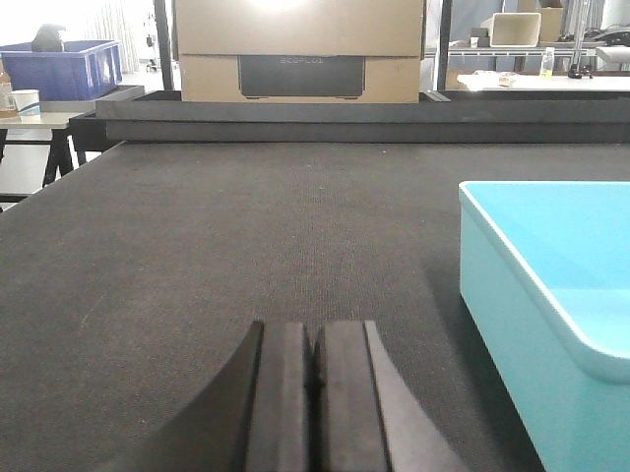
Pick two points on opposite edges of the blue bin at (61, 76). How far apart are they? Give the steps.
Actual span: about 13.5 cm
Opposite edges: (60, 52), (62, 99)
Span in the image = sqrt((62 - 60)^2 + (99 - 52)^2) = 47 px
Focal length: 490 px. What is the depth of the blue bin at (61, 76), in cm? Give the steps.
Depth = focal length * actual span / span in the image = 490 * 13.5 / 47 = 140.7 cm
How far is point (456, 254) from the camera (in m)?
0.51
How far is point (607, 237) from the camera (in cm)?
42.5
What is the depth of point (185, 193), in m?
0.69
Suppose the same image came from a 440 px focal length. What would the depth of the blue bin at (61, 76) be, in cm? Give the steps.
Depth = focal length * actual span / span in the image = 440 * 13.5 / 47 = 126.4 cm
